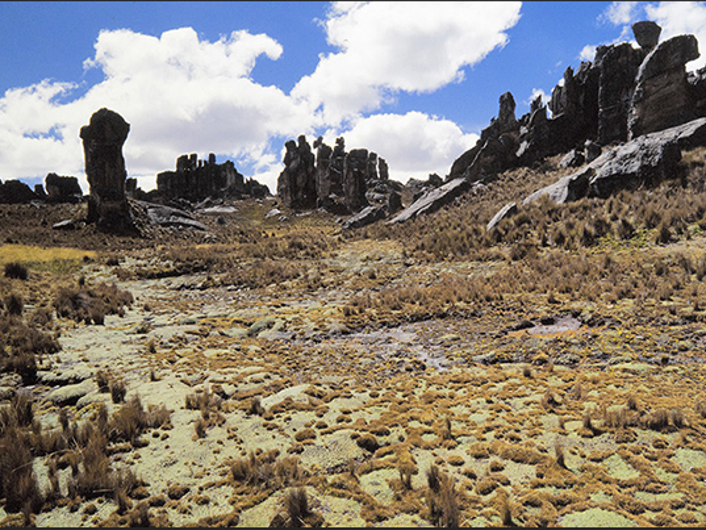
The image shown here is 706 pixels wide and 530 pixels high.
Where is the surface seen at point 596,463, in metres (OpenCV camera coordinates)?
(4.04, 3.30, 5.95)

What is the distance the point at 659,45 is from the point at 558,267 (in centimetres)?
3294

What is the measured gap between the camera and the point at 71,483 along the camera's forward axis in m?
6.02

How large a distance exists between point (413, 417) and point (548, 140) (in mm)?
54946

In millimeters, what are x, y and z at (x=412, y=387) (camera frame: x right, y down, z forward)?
(1573, 3245, 9596)

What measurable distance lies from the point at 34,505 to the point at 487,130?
71.8 meters

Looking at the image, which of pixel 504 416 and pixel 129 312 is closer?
pixel 504 416

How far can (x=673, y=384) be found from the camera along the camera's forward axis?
7899mm

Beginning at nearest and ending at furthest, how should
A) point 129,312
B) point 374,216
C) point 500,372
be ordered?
point 500,372
point 129,312
point 374,216

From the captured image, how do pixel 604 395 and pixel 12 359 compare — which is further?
pixel 12 359

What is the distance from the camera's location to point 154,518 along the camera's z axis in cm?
540

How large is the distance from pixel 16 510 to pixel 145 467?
1726 mm

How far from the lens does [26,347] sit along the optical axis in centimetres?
1278

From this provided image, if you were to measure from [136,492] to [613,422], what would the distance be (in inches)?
333

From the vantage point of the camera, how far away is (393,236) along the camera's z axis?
42045 mm

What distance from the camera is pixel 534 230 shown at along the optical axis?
87.6 feet

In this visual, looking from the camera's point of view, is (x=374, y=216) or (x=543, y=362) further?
(x=374, y=216)

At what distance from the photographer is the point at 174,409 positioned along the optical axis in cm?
893

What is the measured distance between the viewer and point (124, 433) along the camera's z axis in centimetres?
773

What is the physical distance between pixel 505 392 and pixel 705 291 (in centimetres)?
958

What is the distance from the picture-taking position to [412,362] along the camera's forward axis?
11.5 meters

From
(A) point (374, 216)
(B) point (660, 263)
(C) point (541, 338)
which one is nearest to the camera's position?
(C) point (541, 338)

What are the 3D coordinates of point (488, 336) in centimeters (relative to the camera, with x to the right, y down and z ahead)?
(486, 255, 1293)
